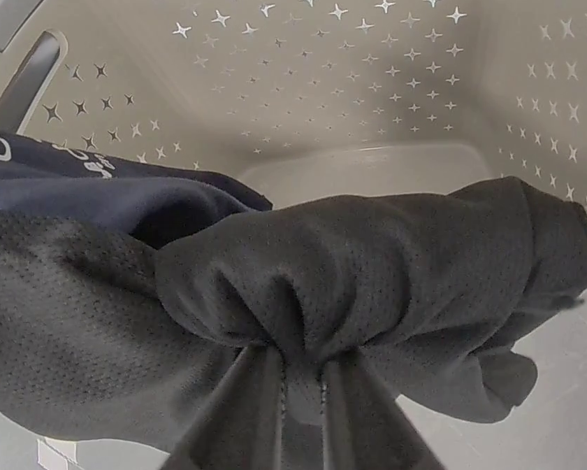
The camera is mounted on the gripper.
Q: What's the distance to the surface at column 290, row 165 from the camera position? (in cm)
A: 47.8
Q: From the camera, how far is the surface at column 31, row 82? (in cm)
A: 20.1
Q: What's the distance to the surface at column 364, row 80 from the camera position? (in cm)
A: 34.0
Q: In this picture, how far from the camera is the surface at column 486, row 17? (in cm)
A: 24.1
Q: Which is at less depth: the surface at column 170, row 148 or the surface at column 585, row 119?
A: surface at column 585, row 119
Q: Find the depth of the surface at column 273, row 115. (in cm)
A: 40.1
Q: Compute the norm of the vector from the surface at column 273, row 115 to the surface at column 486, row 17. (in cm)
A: 24.9
